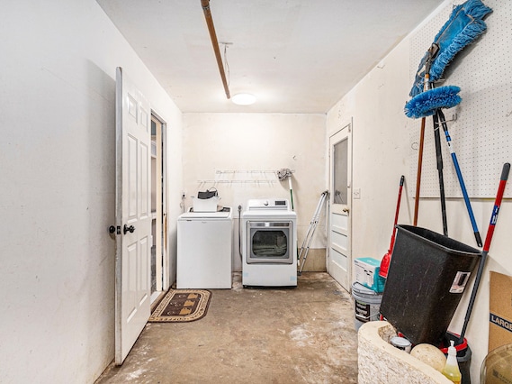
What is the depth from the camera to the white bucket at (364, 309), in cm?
209.6
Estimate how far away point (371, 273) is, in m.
2.203
